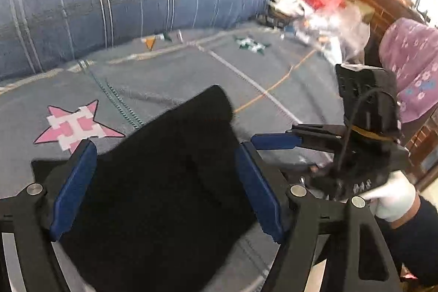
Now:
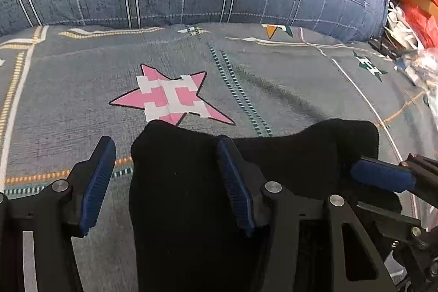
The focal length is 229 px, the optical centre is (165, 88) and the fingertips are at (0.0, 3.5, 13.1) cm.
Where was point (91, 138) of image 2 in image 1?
[30, 172]
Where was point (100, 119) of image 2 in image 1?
[31, 157]
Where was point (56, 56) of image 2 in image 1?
out of view
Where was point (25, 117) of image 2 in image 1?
out of view
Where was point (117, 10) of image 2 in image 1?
[21, 62]
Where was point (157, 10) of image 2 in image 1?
[52, 53]
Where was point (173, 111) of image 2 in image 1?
[79, 138]
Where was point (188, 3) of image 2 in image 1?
[76, 40]
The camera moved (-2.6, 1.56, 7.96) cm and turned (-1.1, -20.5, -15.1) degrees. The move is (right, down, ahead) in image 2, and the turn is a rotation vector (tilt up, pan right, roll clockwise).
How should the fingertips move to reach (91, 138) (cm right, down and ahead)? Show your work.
Same point in image 1: (30, 172)
Lens distortion: too large to triangulate
Depth by eye ≈ 17.3 cm
Right of the camera ≈ -5.9 cm
Down from the camera ≈ 4.0 cm
From the fingertips = (right, down, depth) - fingertips = (-5.9, 4.0, 17.3) - (0.0, 3.5, 13.1) = (-5.9, 0.5, 4.2) cm
Between the fingers? no
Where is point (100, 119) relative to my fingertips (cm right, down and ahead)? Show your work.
Same point in image 1: (31, 157)
Lens distortion: too large to triangulate
Depth by eye ≈ 18.6 cm
Right of the camera ≈ -5.5 cm
Down from the camera ≈ 2.6 cm
From the fingertips = (right, down, depth) - fingertips = (-5.5, 2.6, 18.6) - (0.0, 3.5, 13.1) = (-5.5, -0.9, 5.5) cm
Between the fingers? no
